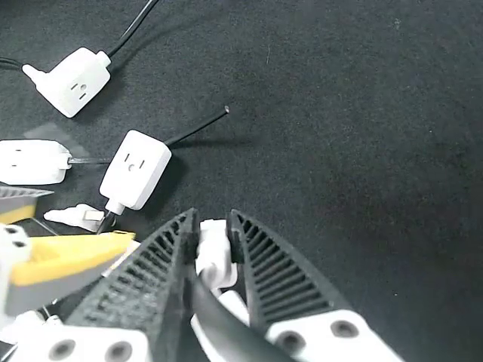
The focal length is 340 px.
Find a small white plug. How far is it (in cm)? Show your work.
Position in the image: (29, 161)
Endpoints: (35, 139), (35, 184)
Apparent size = 184 - 139 = 45 px
Actual size ≈ 3.2 cm
Depth = focal length * actual size / apparent size = 340 * 3.2 / 45 = 24.2 cm
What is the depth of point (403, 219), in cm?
21.0
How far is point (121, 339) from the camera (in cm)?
7.3
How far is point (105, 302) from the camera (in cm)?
8.6
